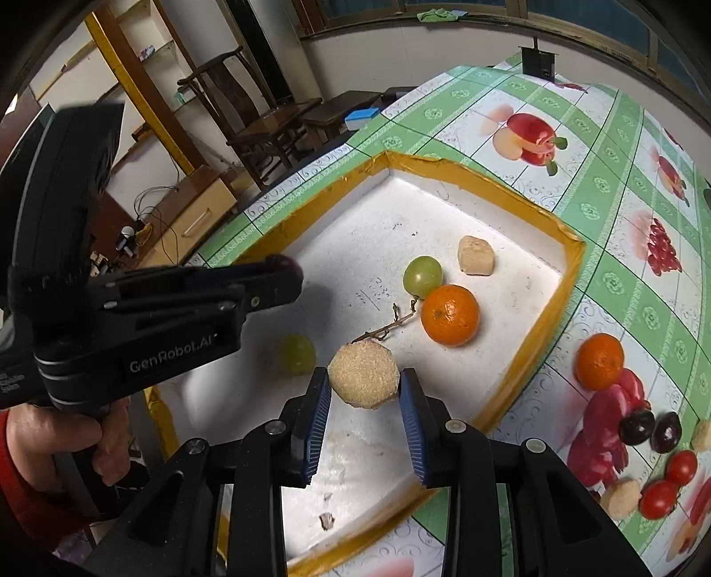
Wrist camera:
Along the camera's viewing axis, pixel 376,315 is 187 mm out.
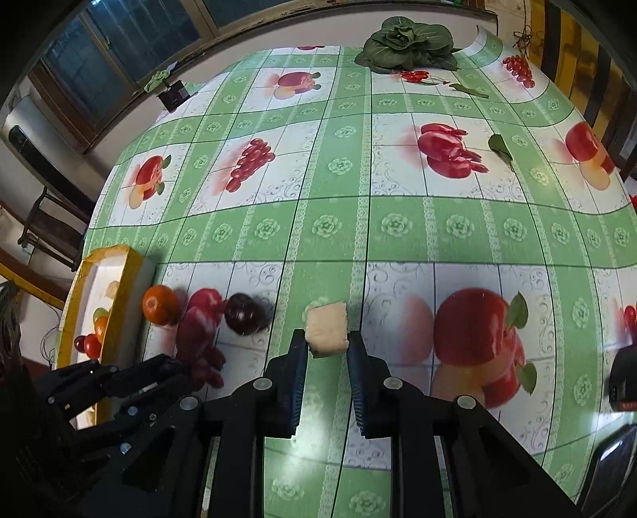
Along the camera's viewing axis, pixel 189,130 is 294 mm out.
